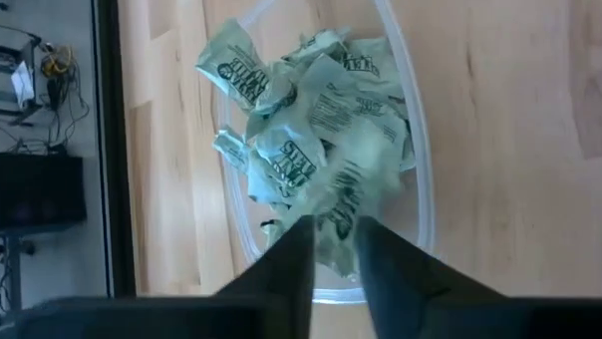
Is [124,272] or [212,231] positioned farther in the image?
[124,272]

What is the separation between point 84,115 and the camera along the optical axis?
2.322 meters

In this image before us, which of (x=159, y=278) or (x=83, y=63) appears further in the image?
(x=83, y=63)

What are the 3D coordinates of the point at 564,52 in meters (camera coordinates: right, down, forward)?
(0.106, -0.047, 0.127)

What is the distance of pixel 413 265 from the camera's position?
6.9 centimetres

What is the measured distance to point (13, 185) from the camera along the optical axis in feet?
6.623

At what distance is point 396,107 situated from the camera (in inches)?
5.61

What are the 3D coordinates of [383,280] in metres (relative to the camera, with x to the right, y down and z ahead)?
(0.019, 0.026, 0.074)

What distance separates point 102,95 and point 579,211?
1.201 feet

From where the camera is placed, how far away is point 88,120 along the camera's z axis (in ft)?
7.480

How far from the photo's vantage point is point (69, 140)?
2.461 meters

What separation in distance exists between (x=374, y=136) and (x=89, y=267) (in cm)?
269.7

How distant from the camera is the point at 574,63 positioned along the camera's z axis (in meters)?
0.126

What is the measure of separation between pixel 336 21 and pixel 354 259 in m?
0.135

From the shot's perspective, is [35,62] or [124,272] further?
[35,62]

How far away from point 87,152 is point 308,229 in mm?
2670

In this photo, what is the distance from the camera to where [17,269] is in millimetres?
2492

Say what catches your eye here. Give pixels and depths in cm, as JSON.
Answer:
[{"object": "tub", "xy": [418, 180], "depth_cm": 15.6}, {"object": "pale green sachet", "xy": [341, 206], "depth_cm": 13.3}]
